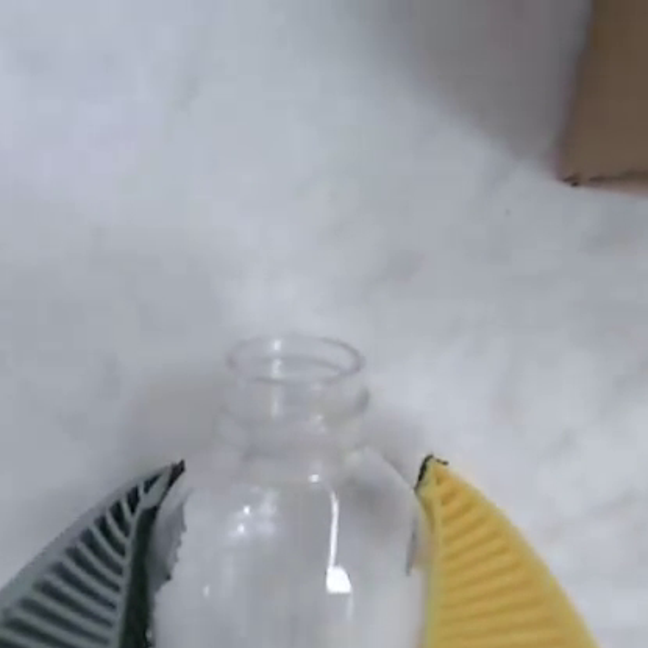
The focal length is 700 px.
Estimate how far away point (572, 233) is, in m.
0.12
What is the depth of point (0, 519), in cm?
13.0
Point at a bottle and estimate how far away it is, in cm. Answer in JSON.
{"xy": [288, 539], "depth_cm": 10.3}
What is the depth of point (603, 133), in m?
0.10
